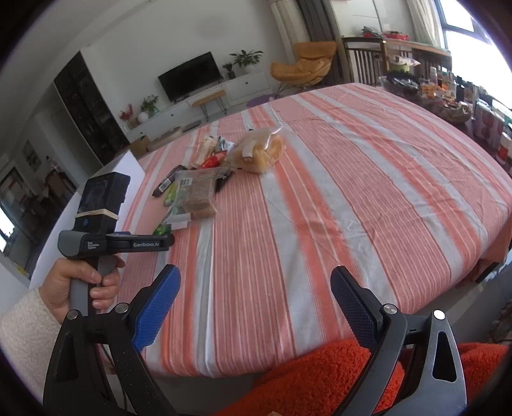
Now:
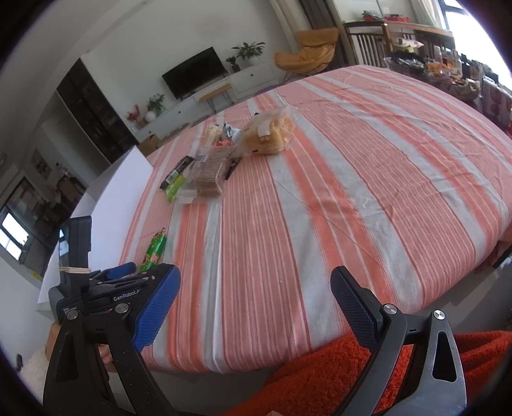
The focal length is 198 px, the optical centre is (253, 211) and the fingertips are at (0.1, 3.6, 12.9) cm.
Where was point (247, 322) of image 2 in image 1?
[238, 330]
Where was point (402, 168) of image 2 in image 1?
[387, 193]
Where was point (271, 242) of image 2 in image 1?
[261, 258]
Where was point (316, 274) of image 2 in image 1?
[301, 289]
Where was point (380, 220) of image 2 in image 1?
[363, 242]
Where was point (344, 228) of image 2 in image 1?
[329, 248]
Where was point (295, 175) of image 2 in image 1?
[285, 194]
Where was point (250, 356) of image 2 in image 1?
[240, 362]
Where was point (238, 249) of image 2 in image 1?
[229, 264]
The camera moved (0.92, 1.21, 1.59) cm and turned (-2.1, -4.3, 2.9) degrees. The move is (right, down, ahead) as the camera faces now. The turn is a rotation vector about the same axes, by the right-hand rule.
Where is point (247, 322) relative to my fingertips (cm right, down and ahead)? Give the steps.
In image 1: (238, 330)
Lens distortion: too large to triangulate
Depth ≈ 16.4 cm
Right of the camera ≈ -0.5 cm
Down from the camera ≈ 10.3 cm
Offset = (right, down, depth) - fingertips = (-0.5, 10.3, 16.4) - (0.1, 3.6, 12.9) = (-0.6, 6.7, 3.5) cm
Between the fingers? no
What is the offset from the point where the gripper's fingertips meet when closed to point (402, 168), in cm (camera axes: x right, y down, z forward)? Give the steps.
In image 1: (387, 193)
Lens distortion: too large to triangulate
Depth ≈ 19.3 cm
Right of the camera ≈ 18.9 cm
Down from the camera ≈ -5.4 cm
Offset = (right, down, depth) - fingertips = (18.9, -5.4, 19.3) - (0.1, 3.6, 12.9) = (18.8, -9.0, 6.4) cm
Between the fingers? no
